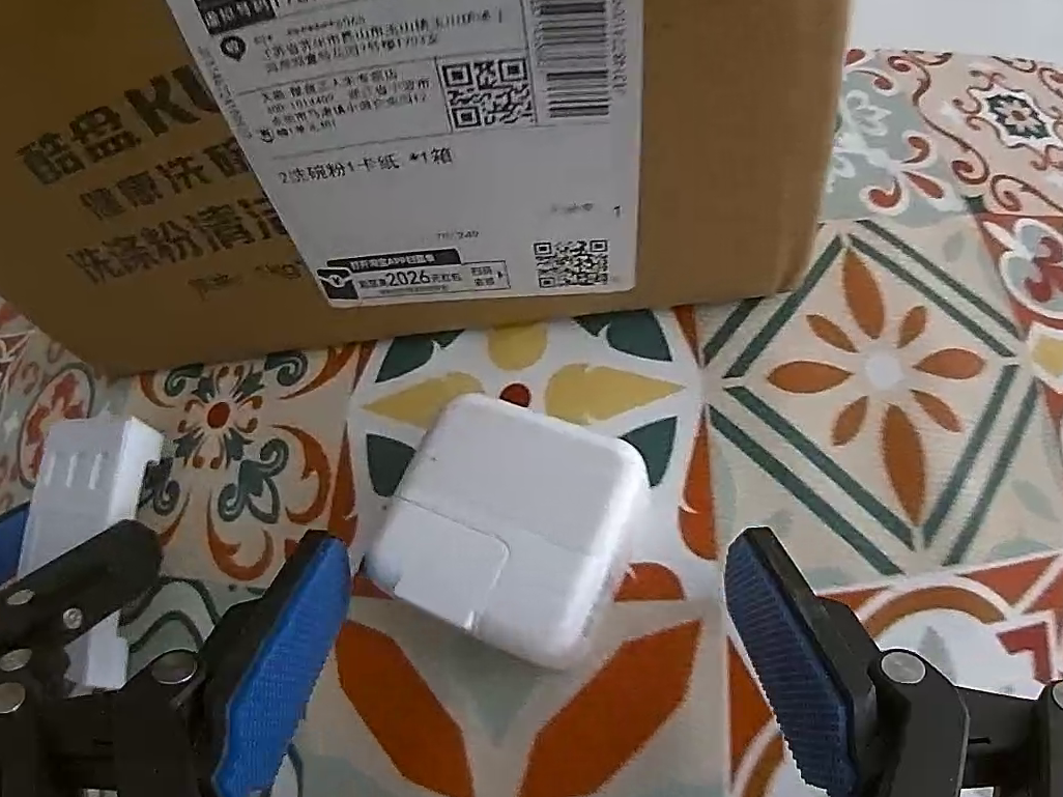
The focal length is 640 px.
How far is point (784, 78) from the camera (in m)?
0.10
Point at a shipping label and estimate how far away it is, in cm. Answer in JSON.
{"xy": [383, 0], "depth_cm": 8.4}
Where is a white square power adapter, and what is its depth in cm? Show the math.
Position in the image: (513, 530)
Endpoints: (461, 630), (560, 420)
Size in pixels = √((560 − 461)² + (630 − 420)²) = 232 px
True size ≈ 4.3 cm
Distance from the camera = focal length × true size / size in pixels = 640 × 4.3 / 232 = 11.9 cm
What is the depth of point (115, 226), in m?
0.12
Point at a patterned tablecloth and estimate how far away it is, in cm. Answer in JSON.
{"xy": [996, 386], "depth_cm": 13.0}
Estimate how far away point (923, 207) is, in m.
0.16
